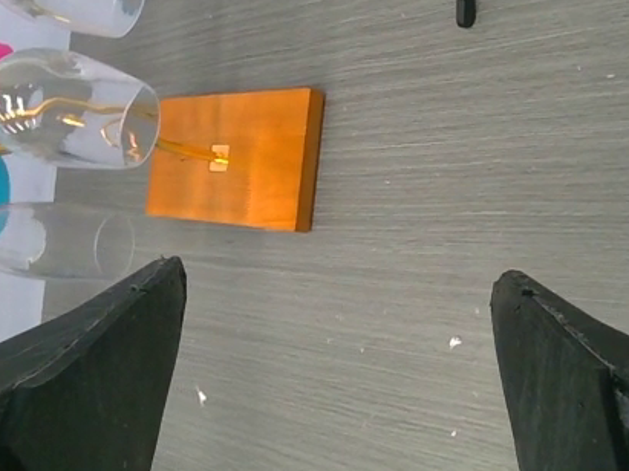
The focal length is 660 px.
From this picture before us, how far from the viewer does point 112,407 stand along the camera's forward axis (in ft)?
0.356

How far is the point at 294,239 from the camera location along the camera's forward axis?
571 millimetres

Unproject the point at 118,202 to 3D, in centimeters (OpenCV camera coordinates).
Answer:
(-21.9, -3.8, 75.4)

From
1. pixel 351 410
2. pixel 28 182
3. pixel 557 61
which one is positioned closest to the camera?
pixel 557 61

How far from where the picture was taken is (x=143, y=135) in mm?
424

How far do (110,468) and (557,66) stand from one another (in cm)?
39.8

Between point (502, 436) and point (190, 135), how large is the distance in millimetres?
395

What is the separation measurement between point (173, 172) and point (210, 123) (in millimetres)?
68

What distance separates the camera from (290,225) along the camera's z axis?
1.796 ft

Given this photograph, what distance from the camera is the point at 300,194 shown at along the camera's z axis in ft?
1.788

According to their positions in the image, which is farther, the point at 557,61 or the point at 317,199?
the point at 317,199

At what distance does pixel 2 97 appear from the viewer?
0.366 m

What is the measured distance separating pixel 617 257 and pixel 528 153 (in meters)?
0.090

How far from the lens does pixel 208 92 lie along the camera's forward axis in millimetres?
662

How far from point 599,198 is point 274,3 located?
354mm

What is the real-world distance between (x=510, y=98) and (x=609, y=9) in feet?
0.273

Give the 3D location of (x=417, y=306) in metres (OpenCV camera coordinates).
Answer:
(0.076, 0.052, 0.486)

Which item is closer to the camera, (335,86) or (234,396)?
(335,86)

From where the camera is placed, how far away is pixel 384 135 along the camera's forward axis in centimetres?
51.4

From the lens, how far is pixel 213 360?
0.632m

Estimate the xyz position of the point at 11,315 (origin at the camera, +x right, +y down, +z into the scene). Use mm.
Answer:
(-396, 104, 890)

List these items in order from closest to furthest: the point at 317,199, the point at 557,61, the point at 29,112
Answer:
the point at 29,112 < the point at 557,61 < the point at 317,199

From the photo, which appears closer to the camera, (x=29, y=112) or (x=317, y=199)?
(x=29, y=112)
